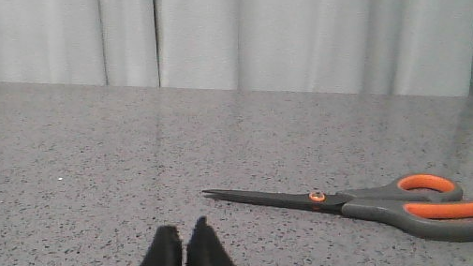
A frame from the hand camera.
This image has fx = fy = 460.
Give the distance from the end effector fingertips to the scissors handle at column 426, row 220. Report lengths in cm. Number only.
23.5
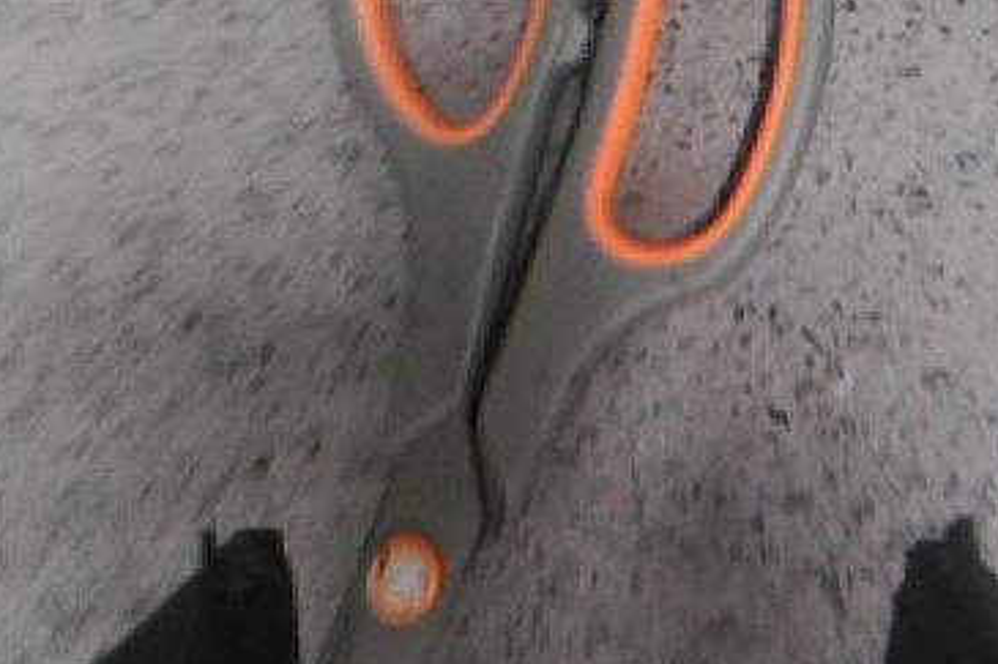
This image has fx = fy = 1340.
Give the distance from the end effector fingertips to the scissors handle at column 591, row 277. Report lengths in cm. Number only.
8.3
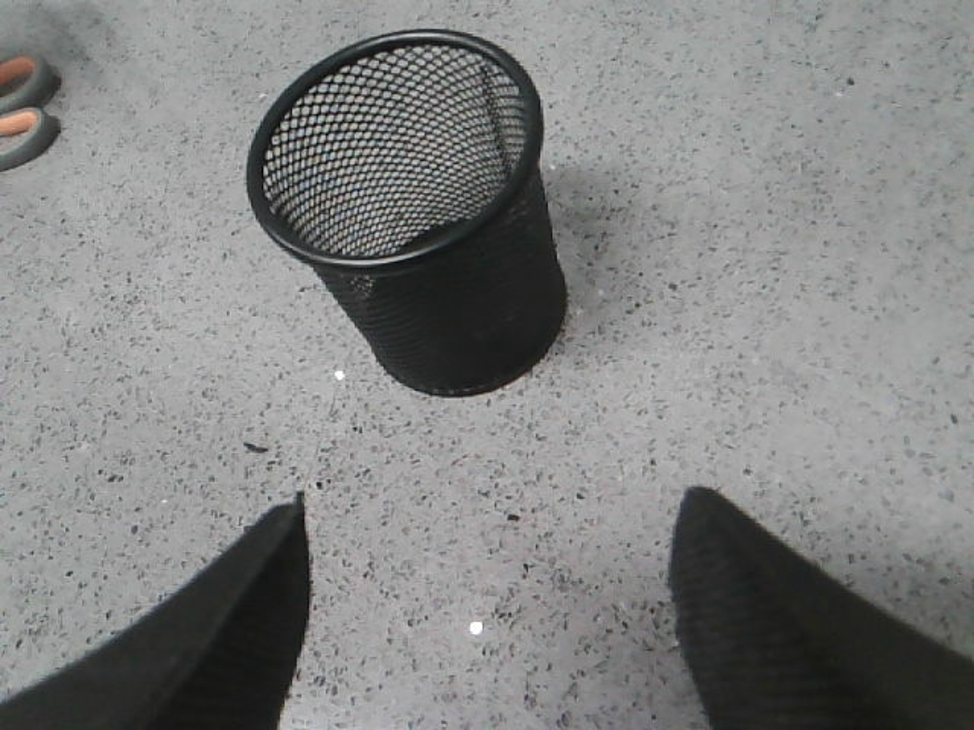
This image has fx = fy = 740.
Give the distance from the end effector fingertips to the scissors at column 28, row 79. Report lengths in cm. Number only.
43.3
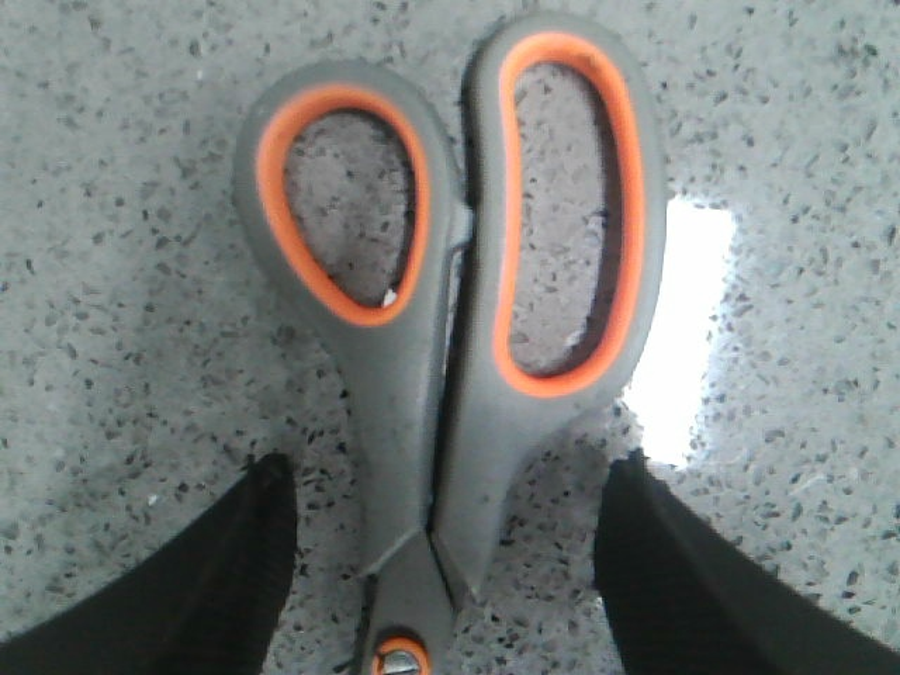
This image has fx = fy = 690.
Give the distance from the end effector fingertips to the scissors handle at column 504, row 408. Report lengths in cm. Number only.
2.0
